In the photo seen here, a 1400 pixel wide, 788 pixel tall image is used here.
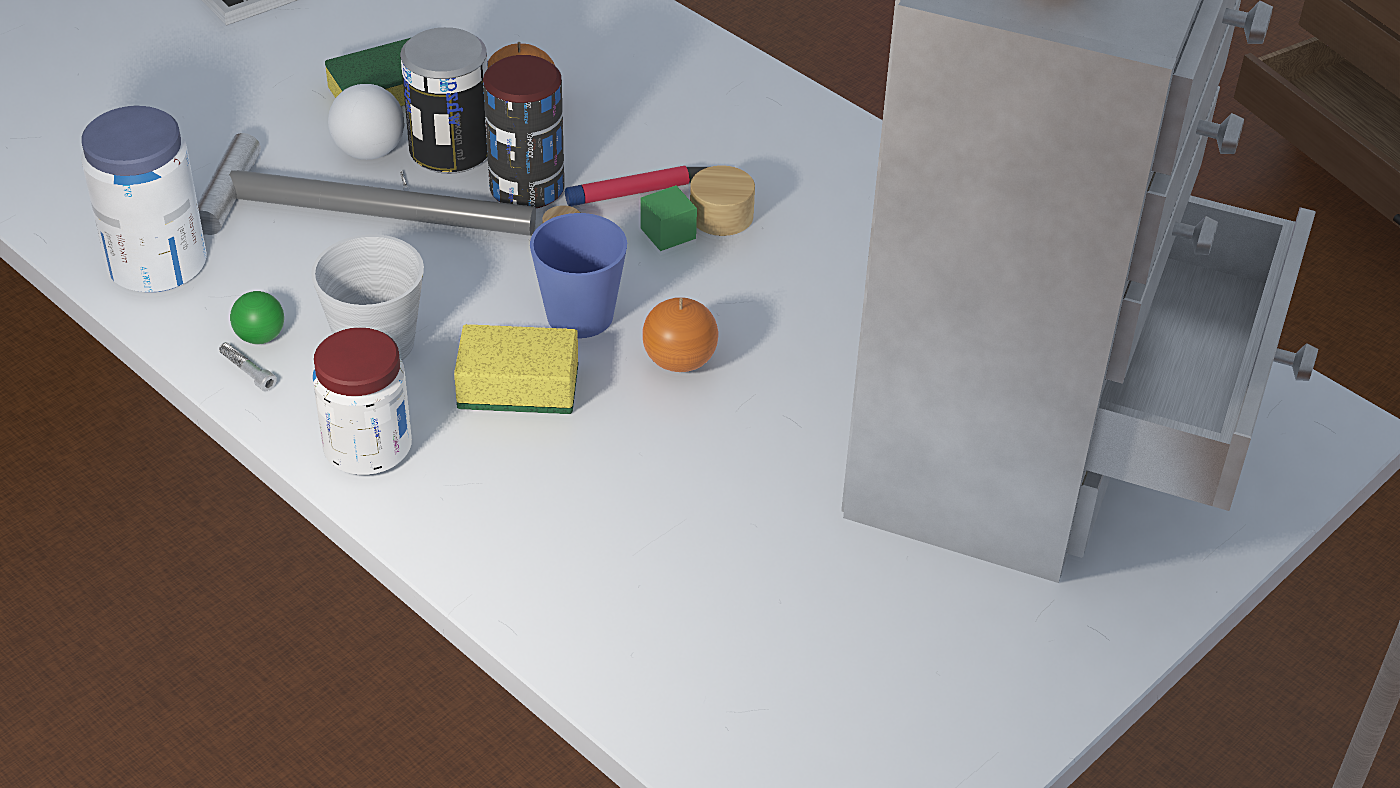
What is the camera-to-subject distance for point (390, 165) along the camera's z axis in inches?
72.83

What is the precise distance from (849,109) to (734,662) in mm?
661

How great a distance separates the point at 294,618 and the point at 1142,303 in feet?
4.333

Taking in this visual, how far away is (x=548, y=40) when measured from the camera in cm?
199.4

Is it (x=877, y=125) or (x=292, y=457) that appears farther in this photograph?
(x=877, y=125)

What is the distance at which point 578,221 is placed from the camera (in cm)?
168.8

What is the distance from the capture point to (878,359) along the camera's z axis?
4.718ft

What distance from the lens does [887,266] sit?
138.0cm

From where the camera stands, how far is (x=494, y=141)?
1.766 metres

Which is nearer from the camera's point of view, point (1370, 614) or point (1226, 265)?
point (1226, 265)

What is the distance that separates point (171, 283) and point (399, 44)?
0.356 m

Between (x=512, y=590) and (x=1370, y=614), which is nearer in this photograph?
(x=512, y=590)

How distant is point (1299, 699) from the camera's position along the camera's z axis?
234.2 centimetres

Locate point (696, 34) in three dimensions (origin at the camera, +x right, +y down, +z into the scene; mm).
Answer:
(-3, -347, 2007)

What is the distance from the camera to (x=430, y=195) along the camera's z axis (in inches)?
70.10

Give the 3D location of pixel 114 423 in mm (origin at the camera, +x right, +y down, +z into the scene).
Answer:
(-735, 37, 2609)

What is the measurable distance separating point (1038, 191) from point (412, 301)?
550 mm
